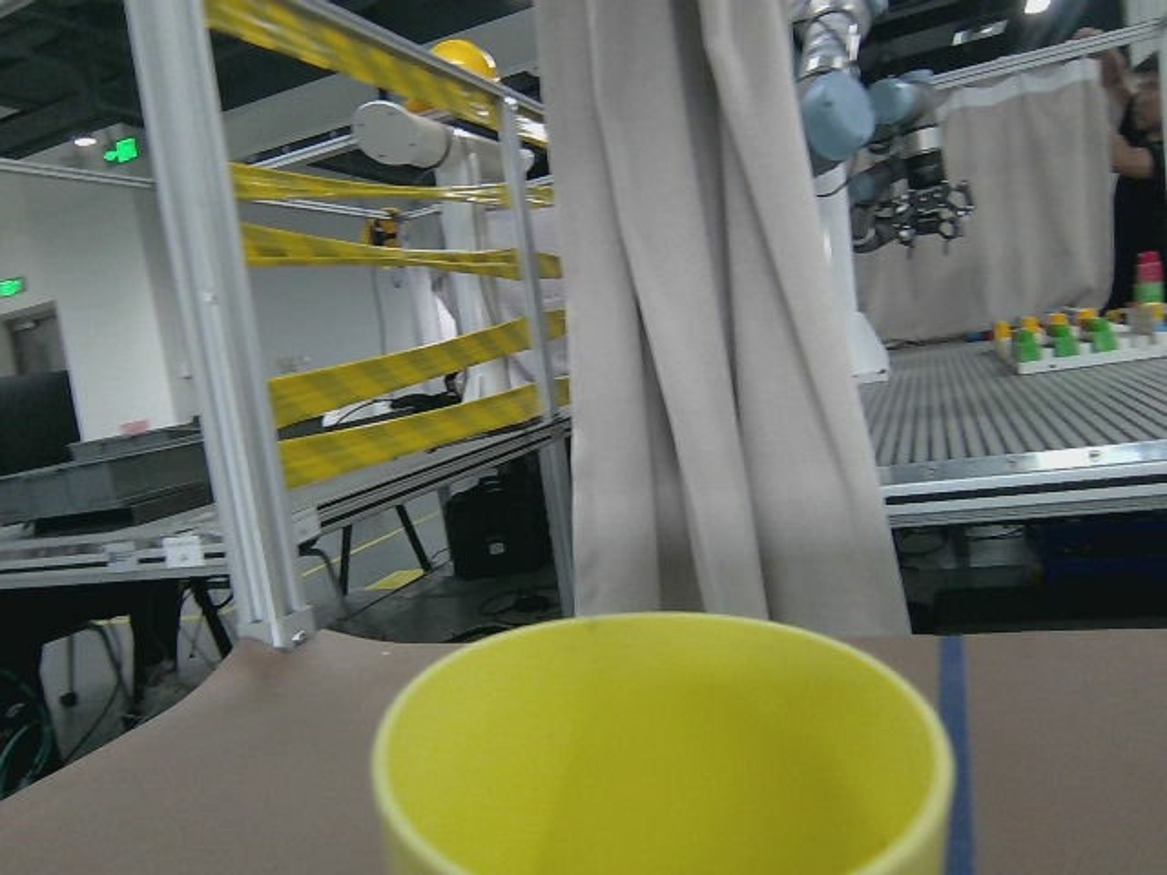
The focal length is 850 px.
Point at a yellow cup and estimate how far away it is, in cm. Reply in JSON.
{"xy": [735, 770], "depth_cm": 14.5}
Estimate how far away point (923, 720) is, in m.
0.11
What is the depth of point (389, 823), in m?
0.11
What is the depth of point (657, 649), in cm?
15.0
